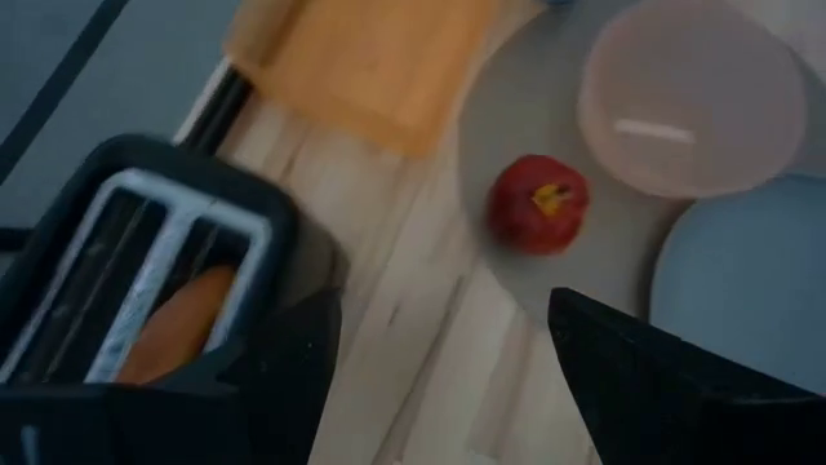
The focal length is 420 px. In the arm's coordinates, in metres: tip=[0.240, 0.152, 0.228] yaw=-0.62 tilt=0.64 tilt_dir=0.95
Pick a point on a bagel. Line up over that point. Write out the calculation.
Bagel: at (174, 322)
Spot straight below the gripper: (431, 343)
Error right in the picture ≈ -0.121 m
Error up in the picture ≈ 0.004 m
Picture right, in the arm's axes = (cos(yaw), sin(yaw)) = (cos(-0.62), sin(-0.62)) = (0.814, -0.581)
Picture up, in the arm's axes = (-sin(yaw), cos(yaw)) = (0.581, 0.814)
Move = error right × picture right + error up × picture up = -0.121 × (0.814, -0.581) + 0.004 × (0.581, 0.814) = (-0.096, 0.074) m
Target = tip + move = (0.240, 0.152) + (-0.096, 0.074) = (0.144, 0.226) m
Distance to move = √((-0.096)² + 0.074²) = 0.121 m
Lined up before the move (within 0.02 m)? 0.121 ≥ 0.02, so no
